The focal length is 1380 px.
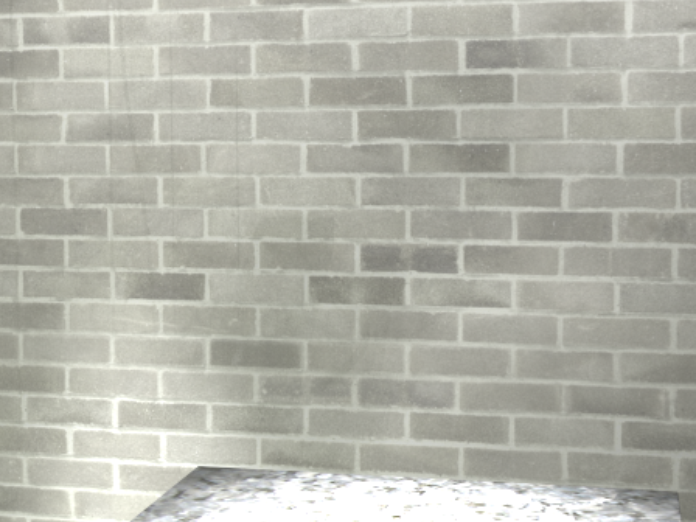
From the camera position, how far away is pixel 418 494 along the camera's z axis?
2480mm

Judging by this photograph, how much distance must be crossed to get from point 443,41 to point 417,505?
58.1 inches

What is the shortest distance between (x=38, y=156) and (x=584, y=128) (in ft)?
4.83

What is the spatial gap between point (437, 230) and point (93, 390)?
1.05 meters

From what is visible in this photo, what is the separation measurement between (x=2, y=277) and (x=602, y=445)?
168 centimetres

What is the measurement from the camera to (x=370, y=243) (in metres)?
3.59

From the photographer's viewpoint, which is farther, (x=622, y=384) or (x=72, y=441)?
(x=72, y=441)

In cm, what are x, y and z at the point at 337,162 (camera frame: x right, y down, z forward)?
(-3, -26, 359)

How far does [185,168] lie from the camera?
3671 millimetres

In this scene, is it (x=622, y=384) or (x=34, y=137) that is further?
(x=34, y=137)

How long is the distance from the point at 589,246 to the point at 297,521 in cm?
144

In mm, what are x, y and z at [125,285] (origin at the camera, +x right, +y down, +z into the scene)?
(-609, 66, 3739)

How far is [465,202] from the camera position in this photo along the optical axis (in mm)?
3535

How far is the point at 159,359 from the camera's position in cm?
374

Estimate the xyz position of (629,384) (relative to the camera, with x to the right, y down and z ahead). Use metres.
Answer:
(0.70, 0.31, 3.50)

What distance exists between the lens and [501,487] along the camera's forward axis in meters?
2.53

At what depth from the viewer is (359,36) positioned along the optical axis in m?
3.54

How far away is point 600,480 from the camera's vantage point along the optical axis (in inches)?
139

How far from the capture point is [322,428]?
12.0ft

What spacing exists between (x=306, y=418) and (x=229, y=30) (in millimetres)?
1050
